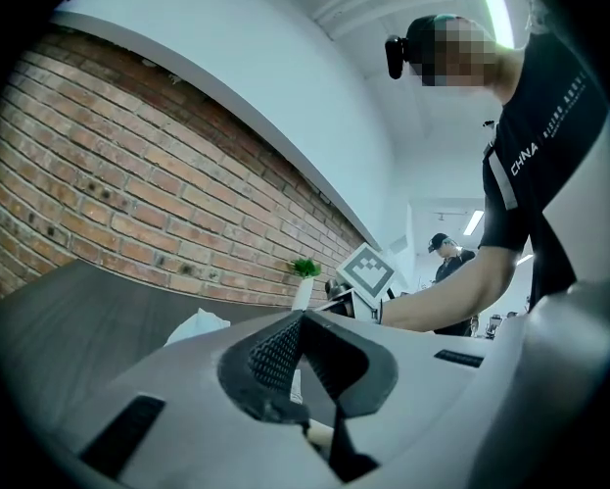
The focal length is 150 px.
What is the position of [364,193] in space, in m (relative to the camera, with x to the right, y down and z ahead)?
(0.464, -0.395, 1.065)

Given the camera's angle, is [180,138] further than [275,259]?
No

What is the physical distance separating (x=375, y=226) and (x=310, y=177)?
87.5cm

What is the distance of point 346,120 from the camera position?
814mm

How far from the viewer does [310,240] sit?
877 millimetres

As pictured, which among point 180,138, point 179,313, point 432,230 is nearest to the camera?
point 179,313

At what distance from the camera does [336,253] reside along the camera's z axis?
109.8 centimetres

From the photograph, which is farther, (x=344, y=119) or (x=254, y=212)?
(x=344, y=119)

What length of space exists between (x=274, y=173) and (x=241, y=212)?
0.248 metres

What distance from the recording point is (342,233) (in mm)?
1135

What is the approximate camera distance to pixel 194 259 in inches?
17.63

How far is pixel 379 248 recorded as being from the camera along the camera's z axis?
4.928 ft

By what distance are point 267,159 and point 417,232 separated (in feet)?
13.109

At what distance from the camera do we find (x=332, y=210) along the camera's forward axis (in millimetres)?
1006

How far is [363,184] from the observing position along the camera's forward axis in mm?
1049

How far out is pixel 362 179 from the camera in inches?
40.38

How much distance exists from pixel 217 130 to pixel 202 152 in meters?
0.114

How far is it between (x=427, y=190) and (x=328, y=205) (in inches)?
56.68

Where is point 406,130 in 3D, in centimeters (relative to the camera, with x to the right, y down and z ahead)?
(151.1, -167.1, 158.9)

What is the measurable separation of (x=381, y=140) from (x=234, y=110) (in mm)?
1643

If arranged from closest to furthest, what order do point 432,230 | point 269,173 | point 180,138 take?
point 180,138
point 269,173
point 432,230

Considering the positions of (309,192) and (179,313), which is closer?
(179,313)

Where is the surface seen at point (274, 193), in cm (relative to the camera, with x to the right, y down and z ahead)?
(-14.2, -23.9, 66.0)
